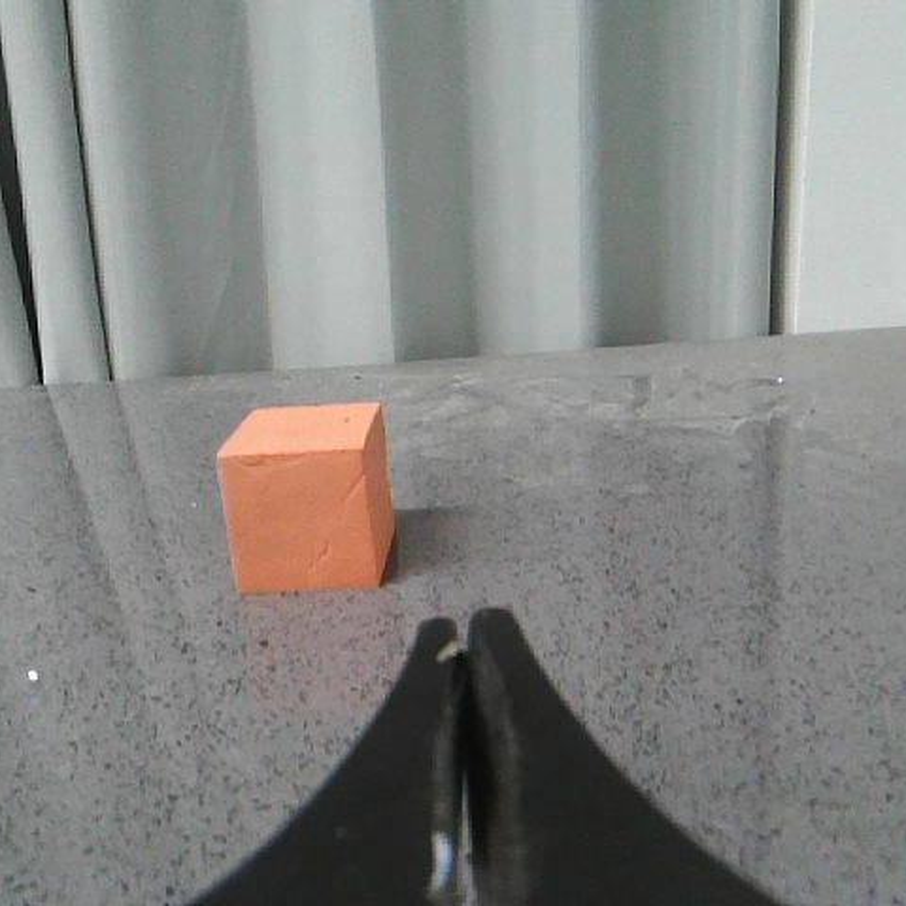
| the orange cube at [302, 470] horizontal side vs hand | Left. |
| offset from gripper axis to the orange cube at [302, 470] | Left: 69 mm, down: 75 mm. |
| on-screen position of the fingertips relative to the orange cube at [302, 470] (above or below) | Below. |
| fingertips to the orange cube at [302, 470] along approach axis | 245 mm. |
